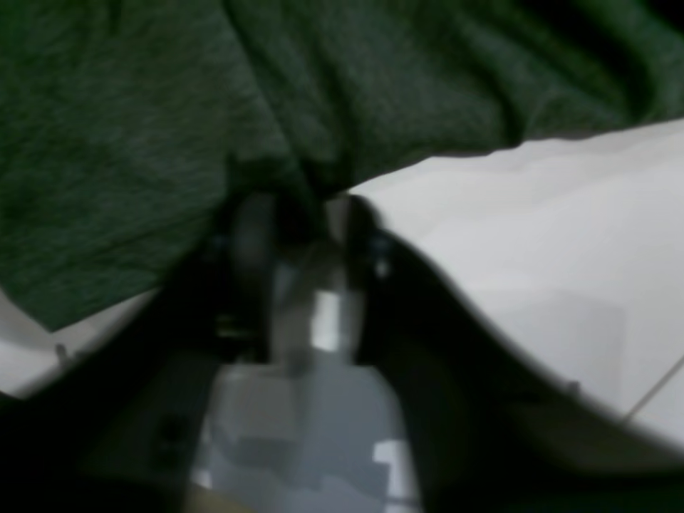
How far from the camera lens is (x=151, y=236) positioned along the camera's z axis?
105 millimetres

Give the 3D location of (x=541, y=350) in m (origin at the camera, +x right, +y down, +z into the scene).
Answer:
(0.064, 0.030, 0.133)

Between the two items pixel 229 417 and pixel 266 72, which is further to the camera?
pixel 229 417

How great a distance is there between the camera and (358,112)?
106mm

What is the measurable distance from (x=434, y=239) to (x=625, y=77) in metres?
0.06

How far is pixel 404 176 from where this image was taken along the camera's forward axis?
0.379ft

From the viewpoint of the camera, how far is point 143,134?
4.05 inches

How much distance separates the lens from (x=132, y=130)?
0.337ft

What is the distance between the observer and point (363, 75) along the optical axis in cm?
10.4

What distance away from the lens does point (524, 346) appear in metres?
0.13

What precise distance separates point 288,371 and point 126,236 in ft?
0.21

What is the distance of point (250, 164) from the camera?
0.332 ft

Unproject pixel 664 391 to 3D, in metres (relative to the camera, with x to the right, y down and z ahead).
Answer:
(0.104, 0.044, 0.136)

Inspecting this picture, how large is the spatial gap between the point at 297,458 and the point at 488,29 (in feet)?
0.47

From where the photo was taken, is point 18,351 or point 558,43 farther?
point 18,351

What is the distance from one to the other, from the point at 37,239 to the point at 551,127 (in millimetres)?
143

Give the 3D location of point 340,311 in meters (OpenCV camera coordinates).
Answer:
(-0.001, 0.016, 0.118)

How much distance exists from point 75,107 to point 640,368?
7.36 inches

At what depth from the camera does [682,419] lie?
139mm

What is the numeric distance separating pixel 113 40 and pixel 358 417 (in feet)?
0.44

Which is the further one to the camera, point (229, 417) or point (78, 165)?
point (229, 417)
